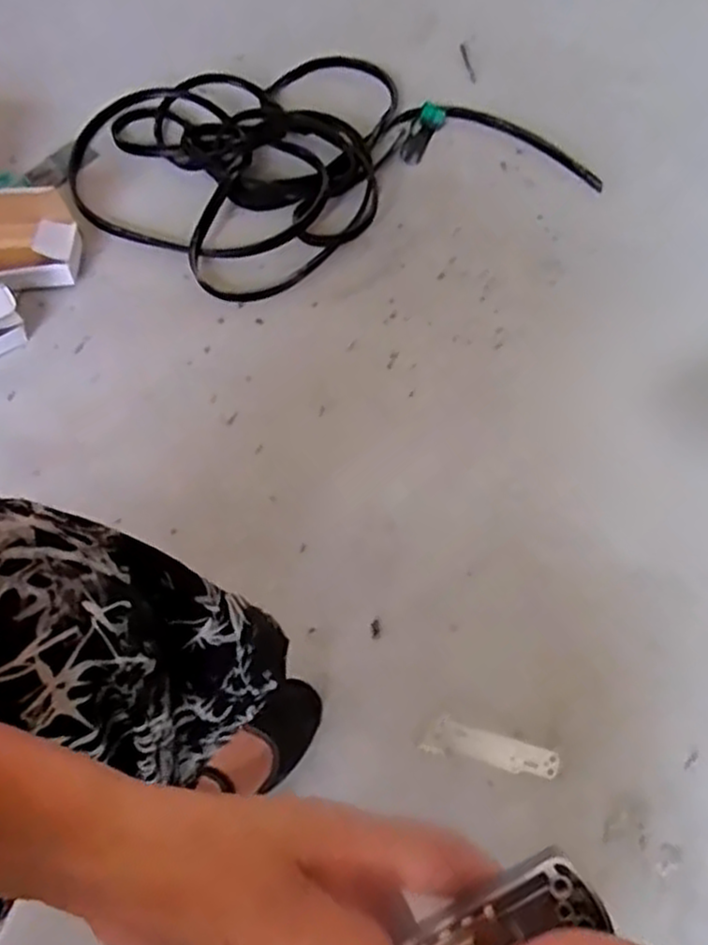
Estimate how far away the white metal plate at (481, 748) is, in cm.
76.8
